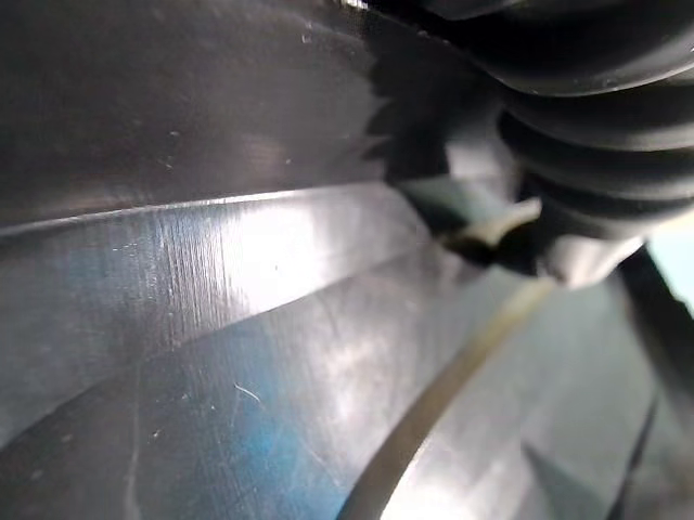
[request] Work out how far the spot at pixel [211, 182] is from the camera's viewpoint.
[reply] 80 millimeters.
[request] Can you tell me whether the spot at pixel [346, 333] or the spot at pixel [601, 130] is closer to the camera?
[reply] The spot at pixel [601, 130].
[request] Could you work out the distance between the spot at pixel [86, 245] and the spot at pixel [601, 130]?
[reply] 105 millimeters.
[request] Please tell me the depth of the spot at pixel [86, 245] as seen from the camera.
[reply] 67 millimeters.
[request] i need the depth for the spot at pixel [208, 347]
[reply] 77 millimeters.
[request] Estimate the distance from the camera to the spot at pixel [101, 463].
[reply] 60 millimeters.
